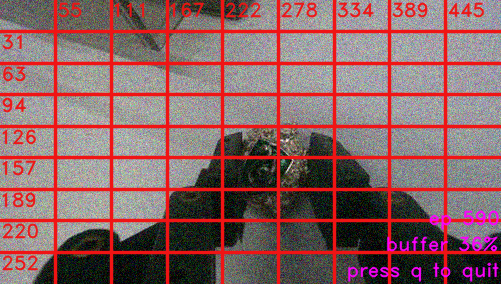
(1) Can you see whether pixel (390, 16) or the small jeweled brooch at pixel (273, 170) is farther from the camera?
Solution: pixel (390, 16)
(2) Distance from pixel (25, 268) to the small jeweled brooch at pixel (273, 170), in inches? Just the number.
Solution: 4.5
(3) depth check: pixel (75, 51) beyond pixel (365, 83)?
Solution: Yes
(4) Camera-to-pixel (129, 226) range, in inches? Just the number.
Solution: 4.5
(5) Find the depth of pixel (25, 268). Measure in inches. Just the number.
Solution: 4.3
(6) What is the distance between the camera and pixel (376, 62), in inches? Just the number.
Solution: 5.4
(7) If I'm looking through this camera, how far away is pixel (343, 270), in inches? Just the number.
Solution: 3.8
